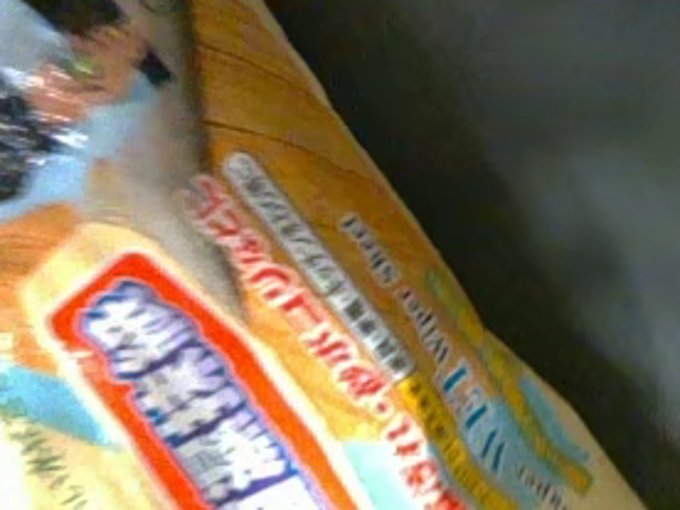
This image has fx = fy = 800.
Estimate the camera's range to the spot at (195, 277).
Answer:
The spot at (195, 277) is at a depth of 5.5 inches.
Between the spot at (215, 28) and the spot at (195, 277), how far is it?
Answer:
In the real scene, the spot at (195, 277) and the spot at (215, 28) are separated by 1.6 inches, point to point.
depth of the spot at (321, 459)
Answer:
In this image, the depth of the spot at (321, 459) is roughly 5.7 inches.
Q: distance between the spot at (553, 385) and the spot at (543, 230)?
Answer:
The 3D distance between the spot at (553, 385) and the spot at (543, 230) comes to 1.3 inches.
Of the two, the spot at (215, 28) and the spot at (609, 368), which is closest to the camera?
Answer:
From the camera's viewpoint, the closer of the spot at (215, 28) and the spot at (609, 368) is the spot at (215, 28).
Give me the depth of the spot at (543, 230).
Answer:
The estimated depth of the spot at (543, 230) from the camera is 6.3 inches.
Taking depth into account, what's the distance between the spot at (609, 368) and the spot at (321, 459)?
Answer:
The estimated distance from the spot at (321, 459) to the spot at (609, 368) is 2.5 inches.
